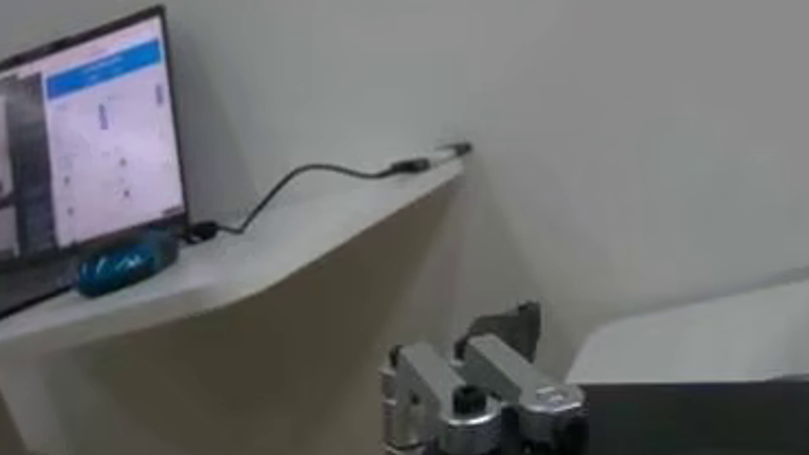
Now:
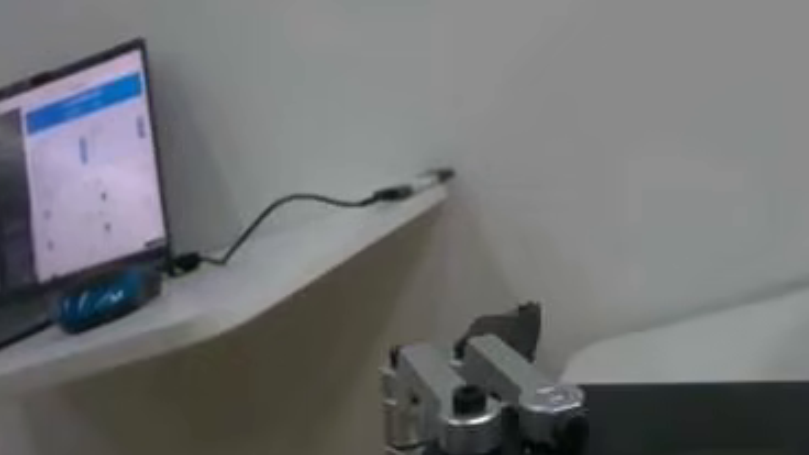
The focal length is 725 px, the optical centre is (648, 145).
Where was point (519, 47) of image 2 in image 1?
[540, 20]
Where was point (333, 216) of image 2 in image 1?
[349, 187]
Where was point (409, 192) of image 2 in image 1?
[427, 165]
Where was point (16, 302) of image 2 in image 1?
[35, 265]
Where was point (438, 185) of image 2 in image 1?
[455, 159]
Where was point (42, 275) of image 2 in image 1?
[62, 240]
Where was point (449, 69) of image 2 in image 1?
[469, 41]
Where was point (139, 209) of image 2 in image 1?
[158, 177]
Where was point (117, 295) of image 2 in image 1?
[134, 261]
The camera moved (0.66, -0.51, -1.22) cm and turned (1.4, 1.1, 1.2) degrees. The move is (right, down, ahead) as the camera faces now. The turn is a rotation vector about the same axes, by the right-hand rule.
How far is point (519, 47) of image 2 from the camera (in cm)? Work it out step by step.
In image 1: (540, 20)
Lens distortion: small
With the camera's turn undone = (540, 20) rotated by (-1.4, -1.1, -1.2) degrees = (524, 40)
Shift in y = 40 - 47 = -7 px, too small to triangulate
Depth by eye ≈ 72.7 cm
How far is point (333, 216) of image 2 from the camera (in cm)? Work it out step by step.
In image 1: (349, 187)
Lens distortion: small
With the camera's turn undone = (349, 187) rotated by (-1.4, -1.1, -1.2) degrees = (333, 212)
Shift in y = 212 - 216 = -4 px, too small to triangulate
Depth by eye ≈ 73.4 cm
